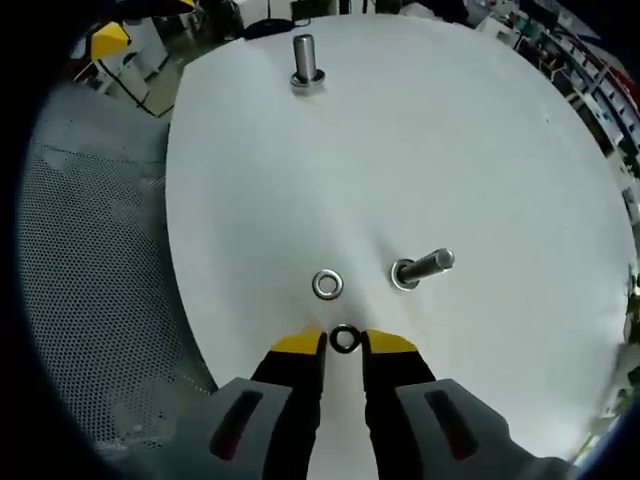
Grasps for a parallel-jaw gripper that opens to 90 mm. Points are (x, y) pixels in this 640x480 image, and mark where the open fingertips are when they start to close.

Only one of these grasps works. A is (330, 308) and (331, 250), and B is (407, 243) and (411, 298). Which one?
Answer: B

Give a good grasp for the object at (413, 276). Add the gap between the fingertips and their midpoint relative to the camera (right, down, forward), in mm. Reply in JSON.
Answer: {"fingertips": [[382, 234], [450, 303]], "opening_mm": 52, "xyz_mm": [42, 16, 101]}

